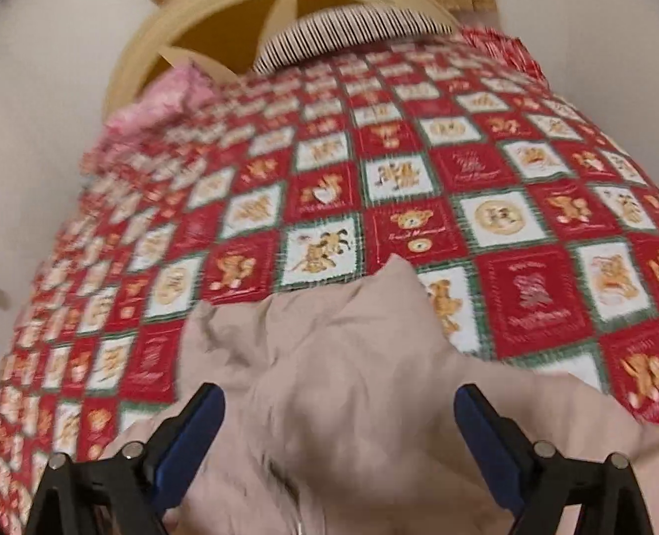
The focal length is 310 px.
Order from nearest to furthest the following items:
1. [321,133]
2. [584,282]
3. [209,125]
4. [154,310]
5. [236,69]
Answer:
[584,282]
[154,310]
[321,133]
[209,125]
[236,69]

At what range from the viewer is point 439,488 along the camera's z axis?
0.128 m

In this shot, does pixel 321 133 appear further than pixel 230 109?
No

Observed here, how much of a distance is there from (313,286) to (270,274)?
51 millimetres

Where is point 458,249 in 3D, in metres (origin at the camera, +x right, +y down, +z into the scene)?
(0.117, -0.018, 0.258)

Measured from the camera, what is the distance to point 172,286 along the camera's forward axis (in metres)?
0.334

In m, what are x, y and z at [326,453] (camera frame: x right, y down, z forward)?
(-0.003, 0.105, 0.149)

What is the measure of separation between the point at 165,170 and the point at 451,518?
75.6 cm

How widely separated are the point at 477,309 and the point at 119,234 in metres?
0.604

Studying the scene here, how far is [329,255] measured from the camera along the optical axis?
0.293m

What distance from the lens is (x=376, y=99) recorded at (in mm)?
509

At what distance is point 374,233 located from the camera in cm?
29.7

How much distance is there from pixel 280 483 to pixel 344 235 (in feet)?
0.756

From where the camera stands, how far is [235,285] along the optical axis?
11.90 inches

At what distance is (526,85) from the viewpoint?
465mm

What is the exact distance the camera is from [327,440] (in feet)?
0.500

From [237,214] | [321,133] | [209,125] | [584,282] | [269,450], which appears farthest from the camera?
[209,125]

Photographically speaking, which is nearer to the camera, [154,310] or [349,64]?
[154,310]

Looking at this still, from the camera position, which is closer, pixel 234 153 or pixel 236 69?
pixel 234 153

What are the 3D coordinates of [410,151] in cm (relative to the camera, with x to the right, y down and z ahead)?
(10.5, -15.5, 37.0)

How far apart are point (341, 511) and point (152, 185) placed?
2.222 feet

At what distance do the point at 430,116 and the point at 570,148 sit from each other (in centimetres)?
22.5

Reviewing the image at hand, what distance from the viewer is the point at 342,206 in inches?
13.12
